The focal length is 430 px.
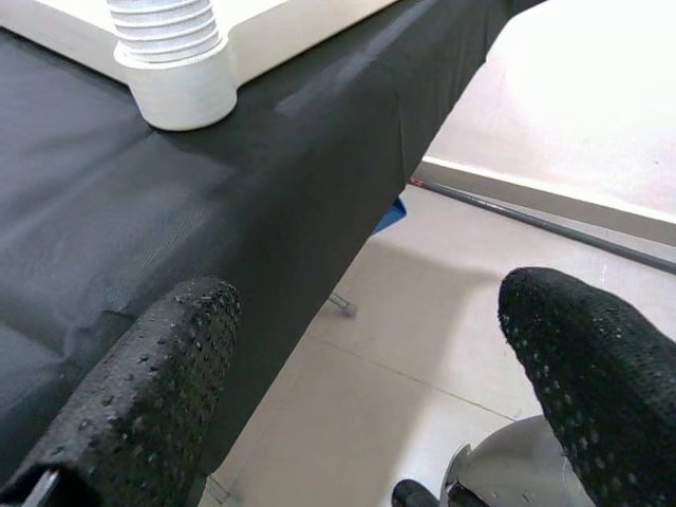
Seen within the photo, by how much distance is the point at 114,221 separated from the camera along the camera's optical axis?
0.635 ft

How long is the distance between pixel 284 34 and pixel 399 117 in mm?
95

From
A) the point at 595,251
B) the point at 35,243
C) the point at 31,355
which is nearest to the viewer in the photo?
the point at 31,355

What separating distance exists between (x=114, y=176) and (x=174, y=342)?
0.581 feet

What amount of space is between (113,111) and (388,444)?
758 millimetres

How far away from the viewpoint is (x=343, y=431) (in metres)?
0.832

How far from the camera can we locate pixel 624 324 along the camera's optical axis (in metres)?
0.070

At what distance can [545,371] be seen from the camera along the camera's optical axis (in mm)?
84

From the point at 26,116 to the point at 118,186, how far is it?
100 millimetres

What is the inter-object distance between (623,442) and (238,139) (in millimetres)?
217

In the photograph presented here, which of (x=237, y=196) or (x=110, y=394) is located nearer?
(x=110, y=394)

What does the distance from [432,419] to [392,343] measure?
18.2 cm

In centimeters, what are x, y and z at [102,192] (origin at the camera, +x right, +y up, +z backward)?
(-11.7, 3.0, -20.6)

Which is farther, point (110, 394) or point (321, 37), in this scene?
point (321, 37)

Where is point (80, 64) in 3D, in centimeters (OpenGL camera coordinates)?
(-18.3, 13.3, -29.3)

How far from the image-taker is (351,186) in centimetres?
27.0

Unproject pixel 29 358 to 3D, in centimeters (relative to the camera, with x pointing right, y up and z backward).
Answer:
(-11.2, -3.7, -15.0)

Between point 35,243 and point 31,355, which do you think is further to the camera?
point 35,243

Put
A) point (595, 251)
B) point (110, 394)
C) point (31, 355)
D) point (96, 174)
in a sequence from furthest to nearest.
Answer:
point (595, 251), point (96, 174), point (31, 355), point (110, 394)

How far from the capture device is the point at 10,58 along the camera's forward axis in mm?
297

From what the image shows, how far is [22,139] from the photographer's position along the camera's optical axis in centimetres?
23.5

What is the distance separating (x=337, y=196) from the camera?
259 millimetres

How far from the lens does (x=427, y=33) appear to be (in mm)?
322
